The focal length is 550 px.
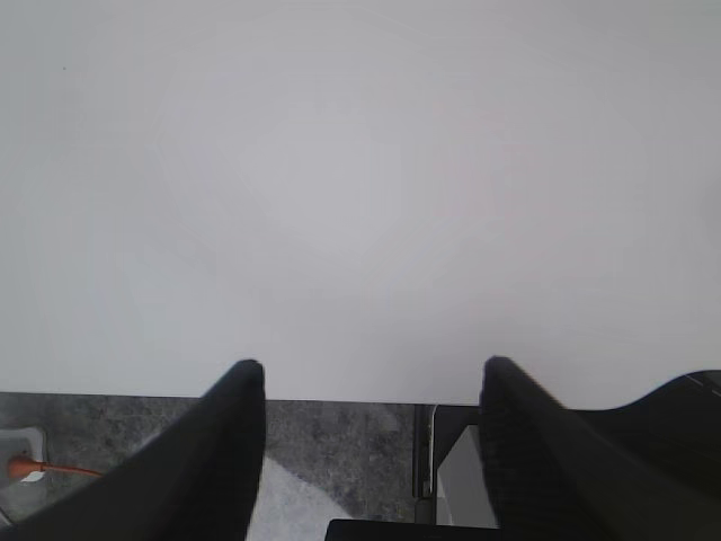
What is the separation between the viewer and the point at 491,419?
0.108m

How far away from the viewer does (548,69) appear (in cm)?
32.1

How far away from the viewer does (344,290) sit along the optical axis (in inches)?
12.87

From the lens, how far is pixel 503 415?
102 mm

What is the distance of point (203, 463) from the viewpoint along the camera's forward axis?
79 millimetres

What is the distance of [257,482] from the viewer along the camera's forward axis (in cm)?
11.2

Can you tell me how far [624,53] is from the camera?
1.045 feet

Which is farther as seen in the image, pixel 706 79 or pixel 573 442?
pixel 706 79

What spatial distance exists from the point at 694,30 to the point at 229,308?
31.2cm

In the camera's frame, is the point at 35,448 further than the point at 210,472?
Yes

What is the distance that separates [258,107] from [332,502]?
95.4 cm

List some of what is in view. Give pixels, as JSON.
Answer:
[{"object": "orange cable", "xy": [51, 467]}]

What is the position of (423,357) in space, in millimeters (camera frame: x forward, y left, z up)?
(322, -36, -61)

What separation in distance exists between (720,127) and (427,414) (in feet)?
2.668

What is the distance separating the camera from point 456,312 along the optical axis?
32.2 centimetres

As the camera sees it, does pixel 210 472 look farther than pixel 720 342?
No

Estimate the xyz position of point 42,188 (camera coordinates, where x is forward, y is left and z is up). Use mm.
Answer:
(342, 195, 39)

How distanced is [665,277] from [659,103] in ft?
0.324
